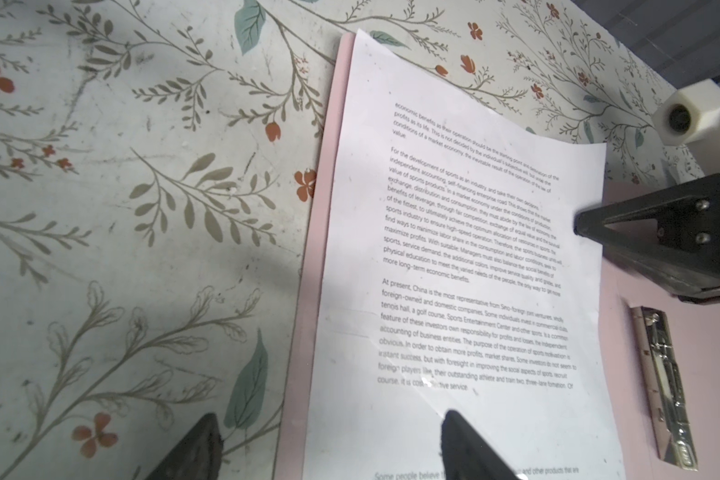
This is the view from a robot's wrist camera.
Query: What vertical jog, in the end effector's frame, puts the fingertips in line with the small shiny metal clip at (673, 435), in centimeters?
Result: down by 10.6 cm
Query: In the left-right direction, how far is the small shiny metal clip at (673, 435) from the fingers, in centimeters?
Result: right by 23.1 cm
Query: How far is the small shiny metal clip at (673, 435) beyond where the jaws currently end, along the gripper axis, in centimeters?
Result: 6.9 cm
